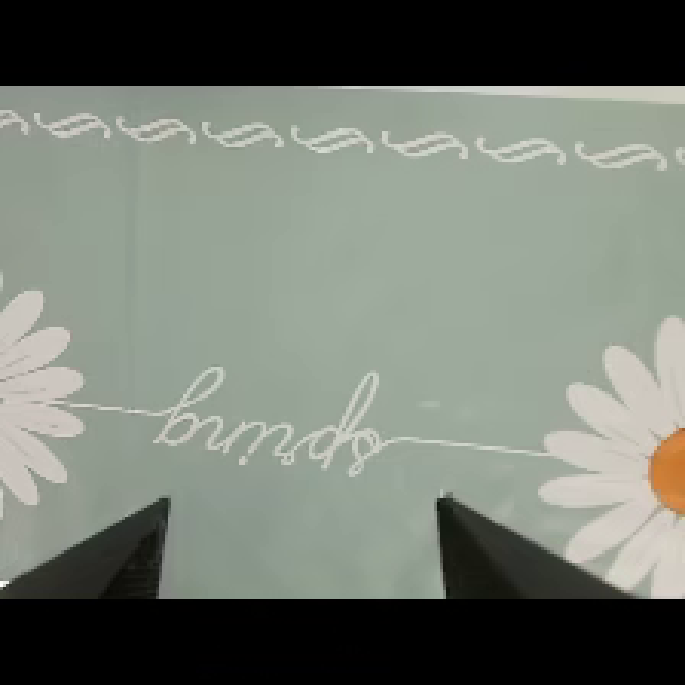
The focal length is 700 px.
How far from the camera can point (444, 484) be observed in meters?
0.288

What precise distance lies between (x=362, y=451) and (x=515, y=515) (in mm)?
67

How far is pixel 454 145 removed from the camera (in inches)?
10.29

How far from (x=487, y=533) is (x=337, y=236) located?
0.144 metres

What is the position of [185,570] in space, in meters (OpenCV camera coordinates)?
(-0.050, 0.084, 0.313)

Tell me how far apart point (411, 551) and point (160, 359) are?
13.3cm

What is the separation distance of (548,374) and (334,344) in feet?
0.277

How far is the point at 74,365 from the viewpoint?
0.986ft

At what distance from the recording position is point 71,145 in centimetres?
28.2

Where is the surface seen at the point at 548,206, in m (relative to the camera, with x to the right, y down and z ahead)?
(0.094, -0.065, 0.261)

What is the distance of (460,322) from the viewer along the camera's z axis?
10.79 inches

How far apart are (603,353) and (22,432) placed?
0.803 ft

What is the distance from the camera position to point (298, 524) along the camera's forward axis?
0.301 metres

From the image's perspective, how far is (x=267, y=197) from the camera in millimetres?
275

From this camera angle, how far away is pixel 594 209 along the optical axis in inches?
10.20

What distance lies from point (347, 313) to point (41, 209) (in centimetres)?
13.3

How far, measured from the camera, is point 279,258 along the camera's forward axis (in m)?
0.279

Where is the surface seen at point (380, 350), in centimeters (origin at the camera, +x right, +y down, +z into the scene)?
(3.4, -1.3, 28.0)
